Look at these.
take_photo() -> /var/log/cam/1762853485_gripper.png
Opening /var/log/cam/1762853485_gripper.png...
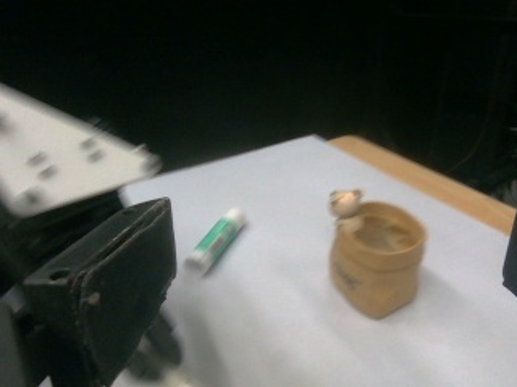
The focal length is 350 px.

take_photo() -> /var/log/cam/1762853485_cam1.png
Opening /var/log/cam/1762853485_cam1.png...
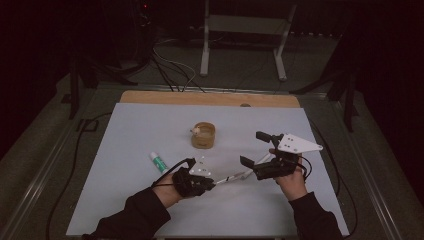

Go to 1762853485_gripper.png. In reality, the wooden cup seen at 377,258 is 81 mm wide.
